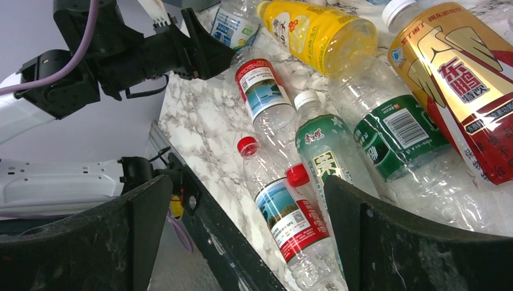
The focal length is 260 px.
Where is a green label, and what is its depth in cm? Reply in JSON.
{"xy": [398, 134], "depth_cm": 21.8}
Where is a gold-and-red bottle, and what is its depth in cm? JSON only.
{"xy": [451, 57], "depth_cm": 18.9}
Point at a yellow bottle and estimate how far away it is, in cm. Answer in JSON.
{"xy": [326, 36], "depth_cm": 26.5}
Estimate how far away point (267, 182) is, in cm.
37.7
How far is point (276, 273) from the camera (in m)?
0.397
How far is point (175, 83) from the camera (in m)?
0.730
